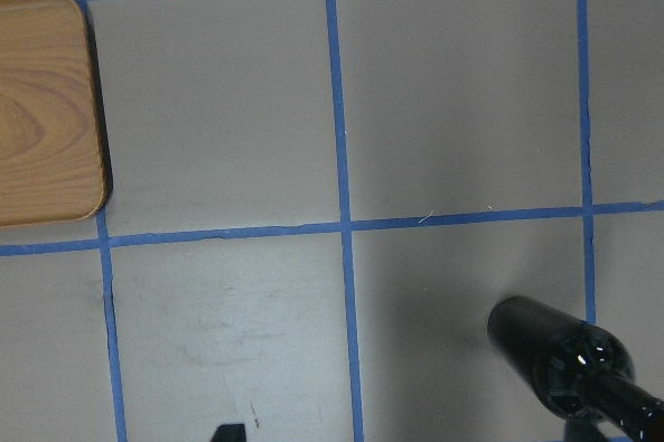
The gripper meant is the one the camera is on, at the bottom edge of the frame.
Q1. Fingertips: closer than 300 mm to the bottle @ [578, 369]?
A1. yes

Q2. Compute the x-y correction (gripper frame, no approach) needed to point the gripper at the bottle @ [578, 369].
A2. right by 133 mm, then down by 44 mm

